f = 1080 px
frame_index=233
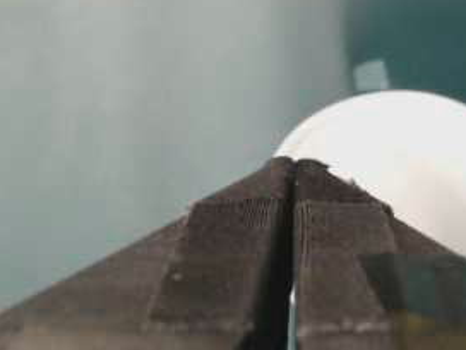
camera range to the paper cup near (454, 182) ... 32.0 cm
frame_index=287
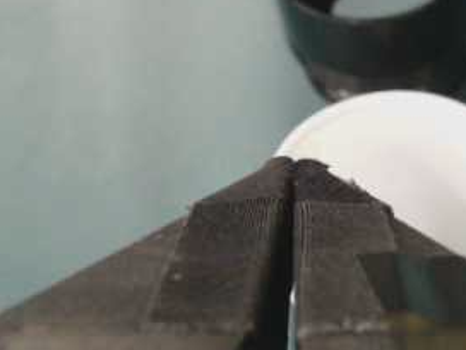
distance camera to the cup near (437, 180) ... 32.3 cm
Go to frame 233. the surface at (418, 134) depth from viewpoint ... 32.1 cm
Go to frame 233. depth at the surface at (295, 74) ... 41.9 cm
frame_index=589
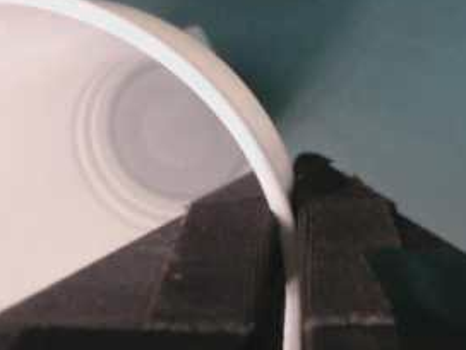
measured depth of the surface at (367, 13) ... 20.3 cm
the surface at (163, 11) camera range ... 21.2 cm
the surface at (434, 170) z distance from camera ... 21.1 cm
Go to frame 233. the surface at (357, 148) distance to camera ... 33.1 cm
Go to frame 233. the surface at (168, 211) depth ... 40.1 cm
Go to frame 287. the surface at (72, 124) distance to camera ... 43.2 cm
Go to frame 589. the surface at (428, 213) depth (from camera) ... 21.5 cm
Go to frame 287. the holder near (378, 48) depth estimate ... 32.7 cm
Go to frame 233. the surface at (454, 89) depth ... 39.8 cm
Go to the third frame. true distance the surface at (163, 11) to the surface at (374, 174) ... 5.2 cm
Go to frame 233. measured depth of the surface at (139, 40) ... 44.7 cm
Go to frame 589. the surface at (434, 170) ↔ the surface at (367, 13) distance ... 3.4 cm
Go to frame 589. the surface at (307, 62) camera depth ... 20.9 cm
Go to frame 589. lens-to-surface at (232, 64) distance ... 21.3 cm
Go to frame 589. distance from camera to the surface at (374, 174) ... 21.4 cm
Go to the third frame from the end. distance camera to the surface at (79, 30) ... 45.8 cm
